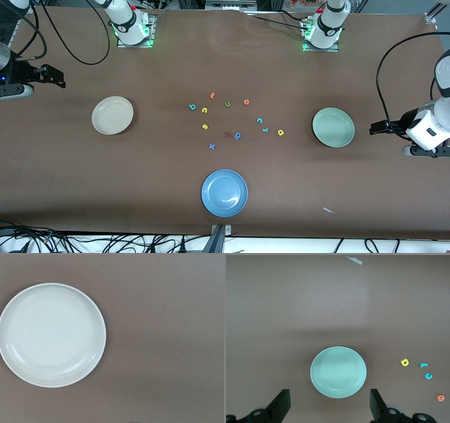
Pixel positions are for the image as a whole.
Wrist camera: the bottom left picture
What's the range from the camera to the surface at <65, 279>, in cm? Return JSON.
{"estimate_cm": 53.1}
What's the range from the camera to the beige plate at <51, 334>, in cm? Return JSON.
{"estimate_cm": 55.2}
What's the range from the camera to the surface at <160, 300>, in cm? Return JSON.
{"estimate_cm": 57.2}
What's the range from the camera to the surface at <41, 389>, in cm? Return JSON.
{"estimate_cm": 58.5}
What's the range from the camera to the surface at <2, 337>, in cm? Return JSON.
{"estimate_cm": 52.7}
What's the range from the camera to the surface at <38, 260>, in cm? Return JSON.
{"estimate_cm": 51.3}
